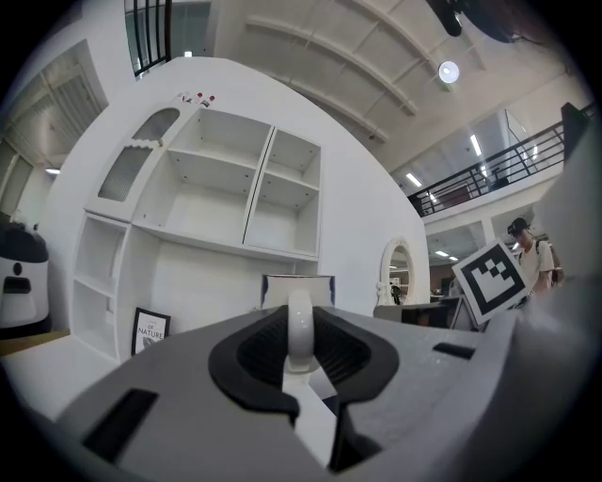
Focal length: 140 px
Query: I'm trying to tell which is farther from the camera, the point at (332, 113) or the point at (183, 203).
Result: the point at (332, 113)
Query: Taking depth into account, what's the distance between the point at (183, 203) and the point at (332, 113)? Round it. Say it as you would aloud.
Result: five hundred eighteen centimetres
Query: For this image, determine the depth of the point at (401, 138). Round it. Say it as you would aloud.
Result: three hundred seventy-eight centimetres
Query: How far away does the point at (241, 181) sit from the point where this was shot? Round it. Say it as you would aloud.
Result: sixty centimetres
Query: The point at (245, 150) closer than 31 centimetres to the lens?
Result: no
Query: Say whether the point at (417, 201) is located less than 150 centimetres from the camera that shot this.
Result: no
